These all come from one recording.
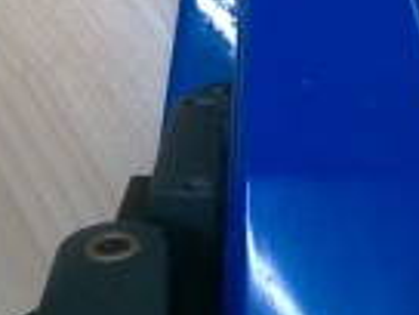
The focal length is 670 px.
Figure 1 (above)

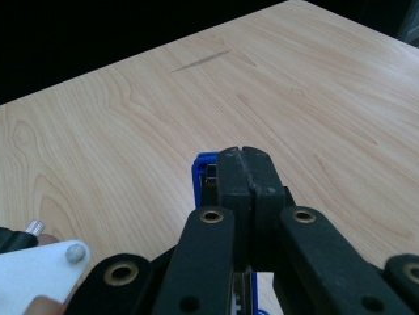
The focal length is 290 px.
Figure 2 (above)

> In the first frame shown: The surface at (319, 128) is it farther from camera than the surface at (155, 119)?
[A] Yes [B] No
[B]
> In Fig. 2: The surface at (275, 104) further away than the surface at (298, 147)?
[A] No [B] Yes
[B]
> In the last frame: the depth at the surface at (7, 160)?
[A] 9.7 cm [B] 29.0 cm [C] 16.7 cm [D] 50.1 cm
[B]
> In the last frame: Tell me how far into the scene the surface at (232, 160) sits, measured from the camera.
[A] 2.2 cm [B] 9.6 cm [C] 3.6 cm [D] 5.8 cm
[B]
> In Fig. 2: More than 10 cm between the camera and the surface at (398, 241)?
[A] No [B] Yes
[B]
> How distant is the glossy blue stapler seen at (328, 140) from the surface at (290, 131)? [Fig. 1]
0.4 cm.
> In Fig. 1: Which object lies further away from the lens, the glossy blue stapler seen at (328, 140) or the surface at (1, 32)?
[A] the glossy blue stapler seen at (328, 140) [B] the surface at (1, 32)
[B]
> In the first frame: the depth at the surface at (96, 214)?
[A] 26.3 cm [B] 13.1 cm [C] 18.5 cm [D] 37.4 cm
[B]
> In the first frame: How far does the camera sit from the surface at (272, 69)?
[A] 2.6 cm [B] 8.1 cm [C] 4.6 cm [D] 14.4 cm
[B]
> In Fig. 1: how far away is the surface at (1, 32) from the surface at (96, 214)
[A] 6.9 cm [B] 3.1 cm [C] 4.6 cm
[C]
